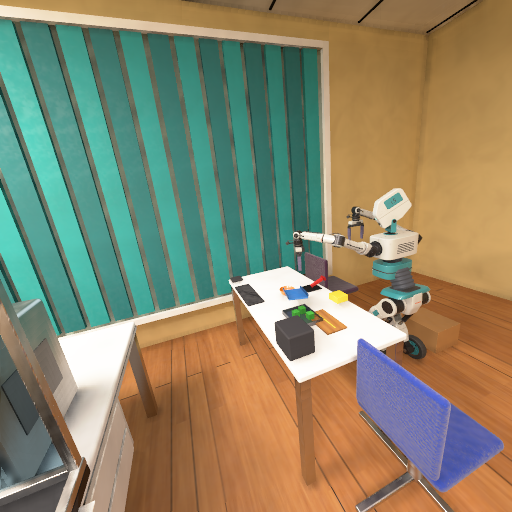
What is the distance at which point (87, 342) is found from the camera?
4.785ft

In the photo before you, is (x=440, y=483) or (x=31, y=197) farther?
(x=31, y=197)

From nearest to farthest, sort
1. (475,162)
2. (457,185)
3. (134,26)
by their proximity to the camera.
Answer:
1. (134,26)
2. (475,162)
3. (457,185)

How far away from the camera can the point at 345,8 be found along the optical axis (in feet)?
7.709

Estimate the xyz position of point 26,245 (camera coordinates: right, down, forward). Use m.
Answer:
(-1.914, -0.088, 1.888)

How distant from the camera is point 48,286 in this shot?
1.976 meters

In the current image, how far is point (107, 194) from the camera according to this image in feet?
6.469

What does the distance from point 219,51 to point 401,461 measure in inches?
130.76

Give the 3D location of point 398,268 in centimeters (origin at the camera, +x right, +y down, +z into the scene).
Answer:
(109.5, 9.6, 174.0)

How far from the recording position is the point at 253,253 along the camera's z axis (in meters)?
2.568

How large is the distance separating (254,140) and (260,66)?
2.141 ft

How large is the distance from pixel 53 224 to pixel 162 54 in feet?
5.593

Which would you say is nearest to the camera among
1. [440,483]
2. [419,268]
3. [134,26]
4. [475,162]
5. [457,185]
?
[440,483]

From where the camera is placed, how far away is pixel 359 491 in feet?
3.972

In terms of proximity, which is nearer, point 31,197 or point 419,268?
point 31,197

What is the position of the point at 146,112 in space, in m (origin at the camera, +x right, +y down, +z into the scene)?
(-0.936, -1.226, 1.935)

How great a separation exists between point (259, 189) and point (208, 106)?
34.94 inches

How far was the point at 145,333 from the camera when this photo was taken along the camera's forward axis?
2596mm

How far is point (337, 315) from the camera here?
1478 mm

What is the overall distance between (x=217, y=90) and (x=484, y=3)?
309.9 cm

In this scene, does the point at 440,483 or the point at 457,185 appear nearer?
the point at 440,483

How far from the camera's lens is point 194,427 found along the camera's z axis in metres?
1.646

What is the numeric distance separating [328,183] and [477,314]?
222.5 cm
